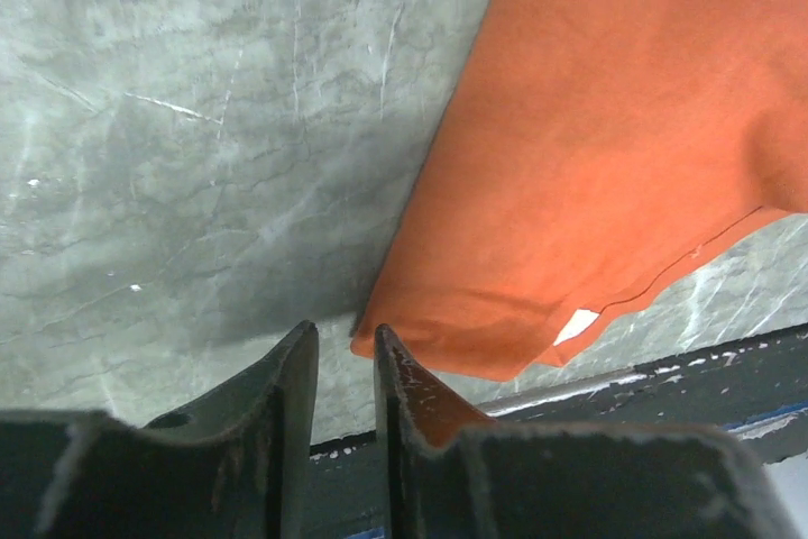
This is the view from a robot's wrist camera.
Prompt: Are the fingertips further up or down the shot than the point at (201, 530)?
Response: up

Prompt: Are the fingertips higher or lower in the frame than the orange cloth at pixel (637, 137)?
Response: lower

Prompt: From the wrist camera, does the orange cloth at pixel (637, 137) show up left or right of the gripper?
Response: right

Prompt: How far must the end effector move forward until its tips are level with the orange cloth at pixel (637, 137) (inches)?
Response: 1.9

